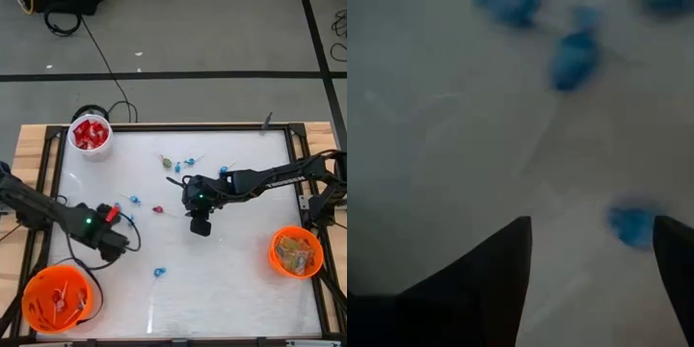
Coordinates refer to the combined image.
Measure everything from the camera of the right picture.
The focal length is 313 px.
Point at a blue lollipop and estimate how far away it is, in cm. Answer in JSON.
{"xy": [630, 223], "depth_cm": 17.1}
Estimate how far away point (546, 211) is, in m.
0.18
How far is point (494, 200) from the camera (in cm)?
18.6
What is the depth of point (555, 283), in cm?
18.9
